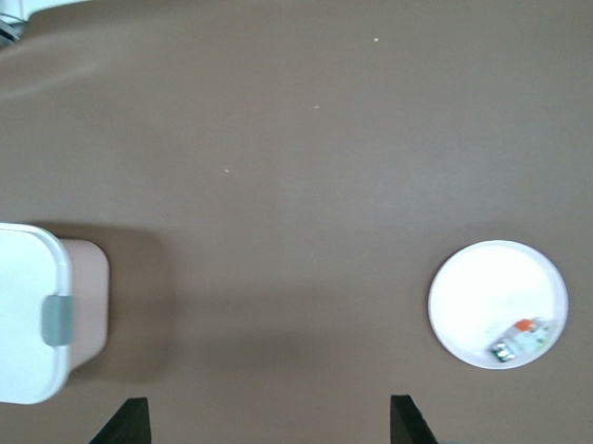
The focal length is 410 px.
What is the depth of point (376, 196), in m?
0.61
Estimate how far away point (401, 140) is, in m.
0.60
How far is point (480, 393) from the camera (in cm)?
60.3
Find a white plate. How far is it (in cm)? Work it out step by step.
Location: (496, 284)
Edges: (428, 304), (567, 304)
Size in pixels = 567 - 428 = 139 px
Actual size ~ 18.8 cm
Distance = focal length * actual size / size in pixels = 410 * 18.8 / 139 = 55.5 cm
